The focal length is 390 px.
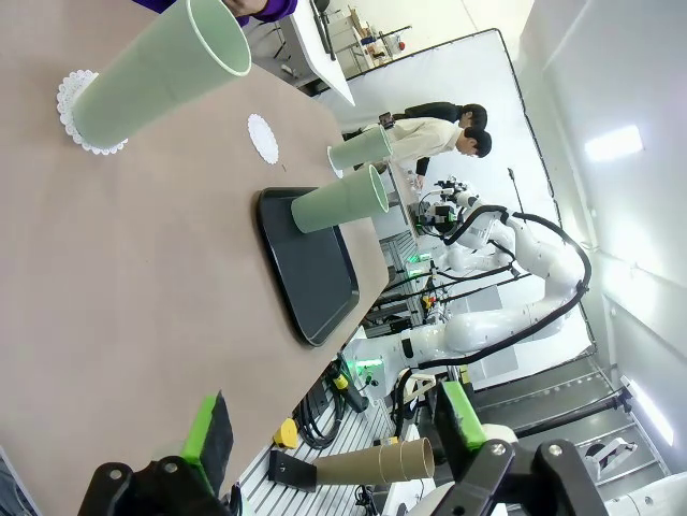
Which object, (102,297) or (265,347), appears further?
(265,347)

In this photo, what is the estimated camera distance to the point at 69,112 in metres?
0.265

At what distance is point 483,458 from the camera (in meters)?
0.088

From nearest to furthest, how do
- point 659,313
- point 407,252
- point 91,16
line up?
point 91,16, point 407,252, point 659,313

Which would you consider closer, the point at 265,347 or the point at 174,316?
the point at 174,316

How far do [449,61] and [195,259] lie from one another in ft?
11.451

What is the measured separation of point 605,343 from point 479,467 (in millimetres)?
5422

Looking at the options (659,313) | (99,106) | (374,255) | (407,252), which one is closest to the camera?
(99,106)

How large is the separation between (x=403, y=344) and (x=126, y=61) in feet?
3.057

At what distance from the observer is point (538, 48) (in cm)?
379.6

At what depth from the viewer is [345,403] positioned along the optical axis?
0.971m

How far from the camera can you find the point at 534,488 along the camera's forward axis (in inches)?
3.31

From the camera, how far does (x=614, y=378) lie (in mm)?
3876

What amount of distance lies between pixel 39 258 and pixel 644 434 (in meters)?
4.767

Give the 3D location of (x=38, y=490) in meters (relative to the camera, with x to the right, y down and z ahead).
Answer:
(-0.185, 0.139, 0.160)

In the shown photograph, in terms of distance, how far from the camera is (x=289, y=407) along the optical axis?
49.1cm

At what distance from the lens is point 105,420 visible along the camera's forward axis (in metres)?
0.236

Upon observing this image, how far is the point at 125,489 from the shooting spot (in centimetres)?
7.5

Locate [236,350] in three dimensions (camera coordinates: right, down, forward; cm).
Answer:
(-11.3, 9.6, 42.9)

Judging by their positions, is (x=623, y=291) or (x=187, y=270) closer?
(x=187, y=270)

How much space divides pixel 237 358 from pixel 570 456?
38.7 cm

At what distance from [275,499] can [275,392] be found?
10.96 inches

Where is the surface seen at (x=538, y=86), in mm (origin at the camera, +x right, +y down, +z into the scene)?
(2581, -2288, 4139)
